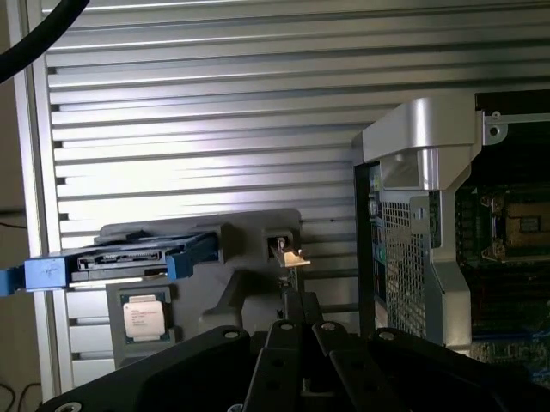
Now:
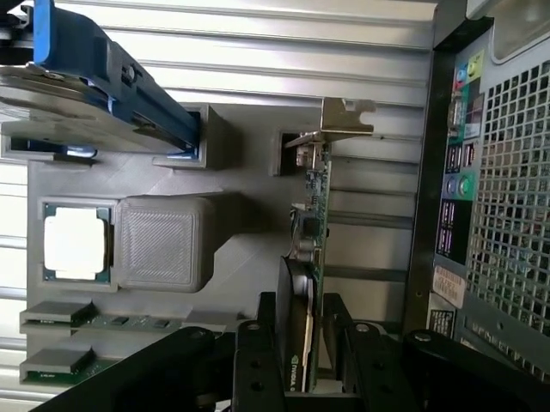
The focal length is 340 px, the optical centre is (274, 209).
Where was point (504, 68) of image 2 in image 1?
[387, 193]
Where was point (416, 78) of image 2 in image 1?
[348, 179]
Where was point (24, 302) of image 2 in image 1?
[112, 359]
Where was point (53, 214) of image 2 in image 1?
[127, 301]
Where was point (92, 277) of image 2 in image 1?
[158, 338]
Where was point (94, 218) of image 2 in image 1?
[155, 300]
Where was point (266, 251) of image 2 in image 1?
[268, 304]
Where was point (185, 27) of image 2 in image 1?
[194, 167]
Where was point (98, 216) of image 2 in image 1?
[157, 299]
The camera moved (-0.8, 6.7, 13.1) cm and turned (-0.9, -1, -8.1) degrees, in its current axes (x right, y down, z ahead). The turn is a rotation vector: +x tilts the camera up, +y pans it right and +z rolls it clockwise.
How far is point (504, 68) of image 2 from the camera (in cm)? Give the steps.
Same point in image 1: (387, 193)
Lens distortion: small
Without the rotation = (387, 193) rotated by (0.9, 1, 8.1) degrees = (395, 204)
Disparity in y = 204 - 68 = 136 px
Pixels from centre = 204 - 209 = -5 px
Depth = (focal length * move down - pixels from centre * move ahead) / disparity = (340 * 6.7 - (-5) * 13.1) / 136 = (2278 - (-65.5)) / 136 = 2343.5 / 136 = 17.2 cm
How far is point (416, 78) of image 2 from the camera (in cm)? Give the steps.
Same point in image 1: (348, 179)
Lens distortion: small
Without the rotation = (348, 179) rotated by (0.9, 1, 8.1) degrees = (358, 185)
Disparity in y = 185 - 78 = 107 px
Pixels from centre = 185 - 209 = -24 px
Depth = (focal length * move down - pixels from centre * move ahead) / disparity = (340 * 6.7 - (-24) * 13.1) / 107 = (2278 - (-314.4)) / 107 = 2592.4 / 107 = 24.2 cm
